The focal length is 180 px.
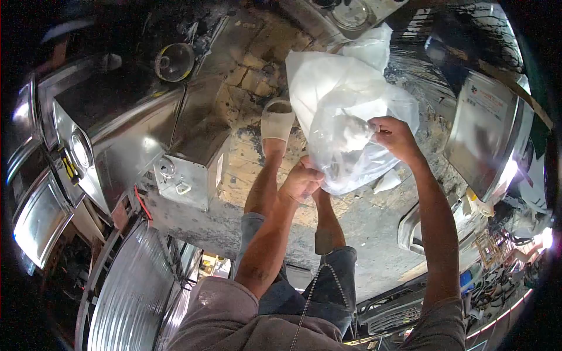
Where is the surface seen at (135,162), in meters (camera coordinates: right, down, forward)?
(-0.927, -0.071, 0.846)

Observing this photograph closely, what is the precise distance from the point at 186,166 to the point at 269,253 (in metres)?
0.392

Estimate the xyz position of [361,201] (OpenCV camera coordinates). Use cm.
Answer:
(46.0, 16.2, 97.0)

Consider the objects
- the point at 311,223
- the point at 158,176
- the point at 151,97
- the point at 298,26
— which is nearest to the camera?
the point at 151,97

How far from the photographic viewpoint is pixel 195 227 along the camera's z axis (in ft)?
4.143

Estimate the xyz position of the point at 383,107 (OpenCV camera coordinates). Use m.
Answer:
(0.314, -0.206, 0.474)

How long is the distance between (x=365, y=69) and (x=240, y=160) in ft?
2.183

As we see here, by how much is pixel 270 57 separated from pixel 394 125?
18.82 inches

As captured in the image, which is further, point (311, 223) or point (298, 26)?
point (311, 223)

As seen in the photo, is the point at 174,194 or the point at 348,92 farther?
the point at 174,194

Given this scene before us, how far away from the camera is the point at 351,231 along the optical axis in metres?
1.169

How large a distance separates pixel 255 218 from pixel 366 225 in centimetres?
93.9

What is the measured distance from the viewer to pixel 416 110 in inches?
14.31

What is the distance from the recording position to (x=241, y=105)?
2.267 ft

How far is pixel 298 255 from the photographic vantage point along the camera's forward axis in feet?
4.560

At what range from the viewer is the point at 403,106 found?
40.3 centimetres

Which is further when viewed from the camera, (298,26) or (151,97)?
(298,26)

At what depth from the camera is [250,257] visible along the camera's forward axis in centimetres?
35.6

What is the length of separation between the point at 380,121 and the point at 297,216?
81.6 centimetres

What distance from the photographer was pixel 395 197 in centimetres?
93.9

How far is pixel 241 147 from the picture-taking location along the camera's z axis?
0.805 meters

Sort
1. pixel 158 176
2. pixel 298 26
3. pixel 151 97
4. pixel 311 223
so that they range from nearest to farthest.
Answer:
pixel 151 97
pixel 298 26
pixel 158 176
pixel 311 223

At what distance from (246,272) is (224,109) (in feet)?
2.085
